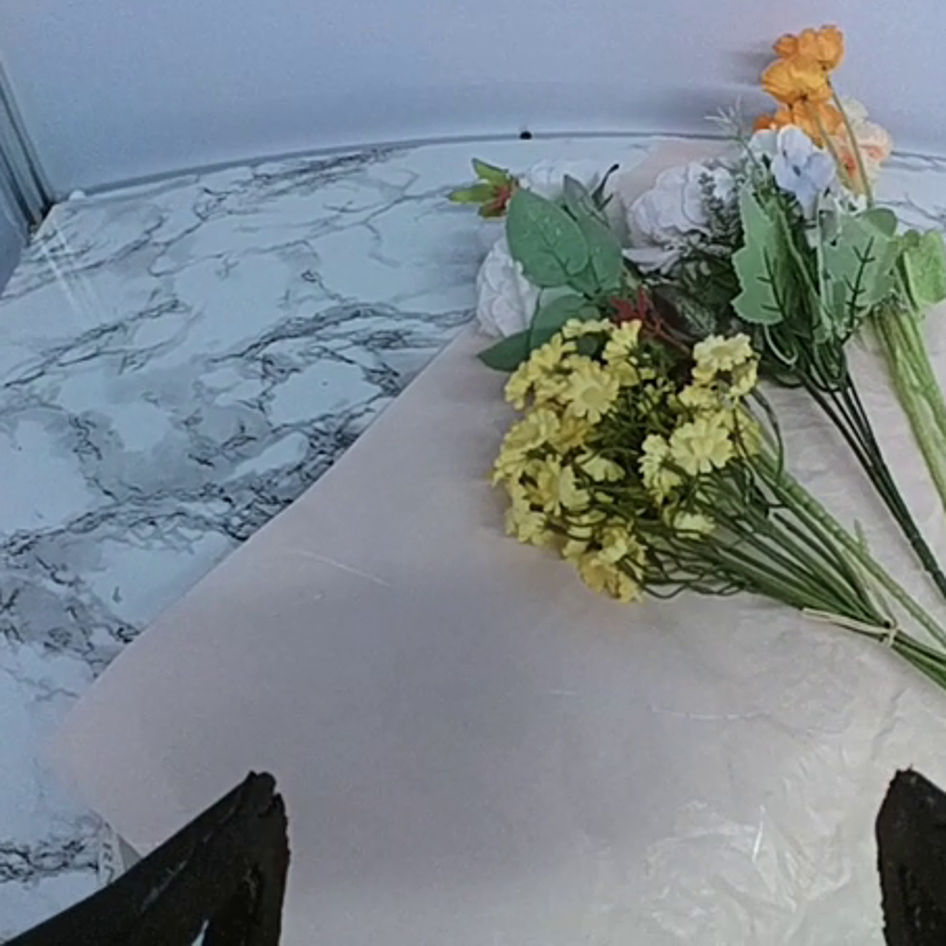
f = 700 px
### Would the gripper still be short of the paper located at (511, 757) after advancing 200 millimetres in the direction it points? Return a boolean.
False

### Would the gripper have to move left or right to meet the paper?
Left

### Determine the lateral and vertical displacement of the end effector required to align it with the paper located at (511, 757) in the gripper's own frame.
24 millimetres left, then 114 millimetres down

